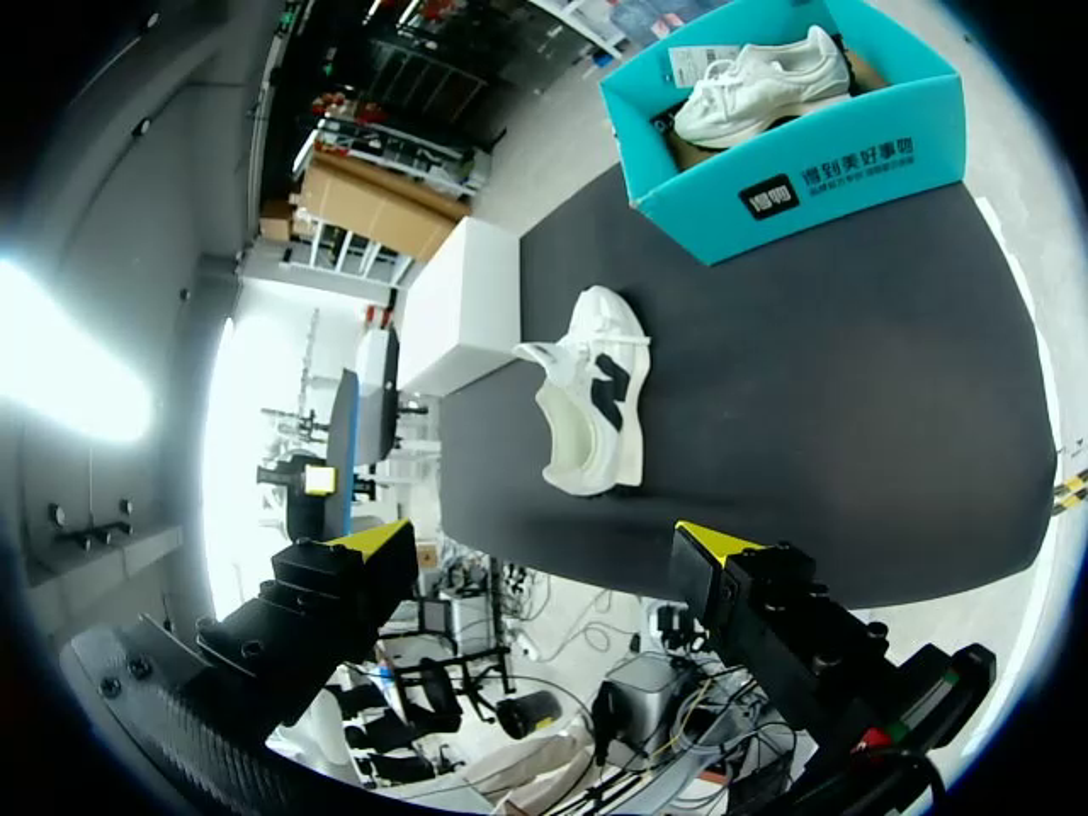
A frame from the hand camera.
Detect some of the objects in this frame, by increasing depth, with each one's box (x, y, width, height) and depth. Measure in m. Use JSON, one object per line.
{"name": "white sneaker", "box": [513, 286, 136, 210], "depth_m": 0.441}
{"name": "white box", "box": [398, 218, 122, 178], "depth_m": 0.629}
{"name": "brown cardboard box", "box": [416, 542, 23, 28], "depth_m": 2.664}
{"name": "brown cardboard box", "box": [303, 162, 153, 98], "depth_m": 2.674}
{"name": "brown cardboard box", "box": [313, 153, 158, 68], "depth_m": 2.853}
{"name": "brown cardboard box", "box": [260, 201, 34, 42], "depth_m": 3.244}

